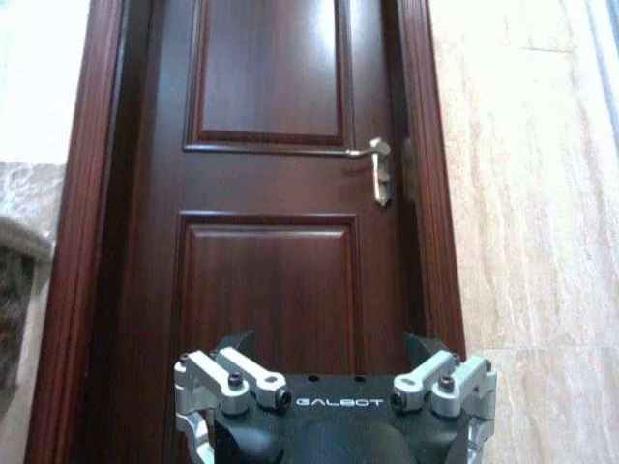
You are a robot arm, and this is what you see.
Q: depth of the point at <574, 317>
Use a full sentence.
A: The distance between the lens and the point at <574, 317> is 27.2 inches.
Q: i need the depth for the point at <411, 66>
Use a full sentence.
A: From the lens, the point at <411, 66> is about 30.7 inches away.
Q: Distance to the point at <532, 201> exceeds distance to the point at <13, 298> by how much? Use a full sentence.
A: Seen from the camera, the point at <532, 201> lies further off than the point at <13, 298> by about 9.3 inches.
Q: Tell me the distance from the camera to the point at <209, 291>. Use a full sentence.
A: The camera is separated from the point at <209, 291> by 27.7 inches.
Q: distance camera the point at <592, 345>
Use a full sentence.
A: The z-distance from the camera to the point at <592, 345> is 26.9 inches.
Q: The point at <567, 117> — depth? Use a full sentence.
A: The photo places the point at <567, 117> at a depth of 31.7 inches.
